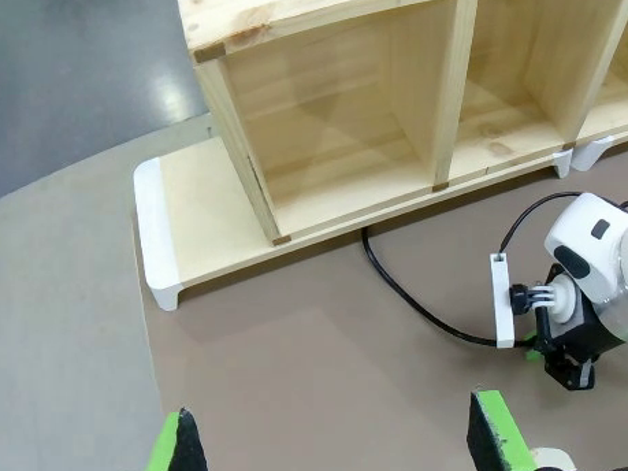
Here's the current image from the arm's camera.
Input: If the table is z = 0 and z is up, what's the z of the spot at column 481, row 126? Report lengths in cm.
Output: 6.9 cm
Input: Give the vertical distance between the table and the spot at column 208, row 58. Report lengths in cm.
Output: 32.5 cm
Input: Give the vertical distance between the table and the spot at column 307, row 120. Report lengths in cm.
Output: 6.9 cm
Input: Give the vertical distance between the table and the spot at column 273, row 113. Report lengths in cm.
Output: 7.2 cm
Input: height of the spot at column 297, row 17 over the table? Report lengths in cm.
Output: 33.4 cm
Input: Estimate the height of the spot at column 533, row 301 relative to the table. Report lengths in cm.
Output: 17.9 cm
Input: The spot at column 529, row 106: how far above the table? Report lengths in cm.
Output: 6.4 cm
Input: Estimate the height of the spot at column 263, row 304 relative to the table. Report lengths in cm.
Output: 0.0 cm
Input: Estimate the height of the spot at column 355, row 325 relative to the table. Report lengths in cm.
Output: 0.0 cm
